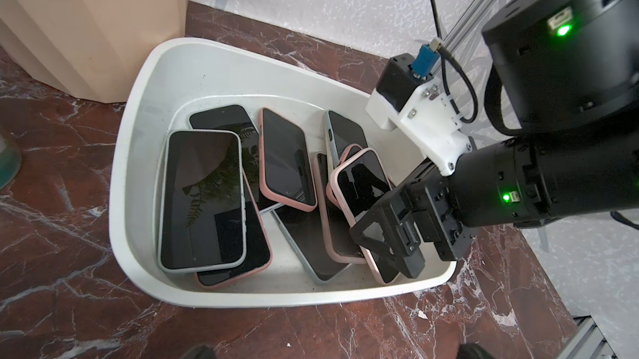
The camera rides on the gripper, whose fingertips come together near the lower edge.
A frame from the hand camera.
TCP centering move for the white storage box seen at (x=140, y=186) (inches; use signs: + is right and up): -6.5, 0.5
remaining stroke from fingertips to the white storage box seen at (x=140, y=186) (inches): 5.5
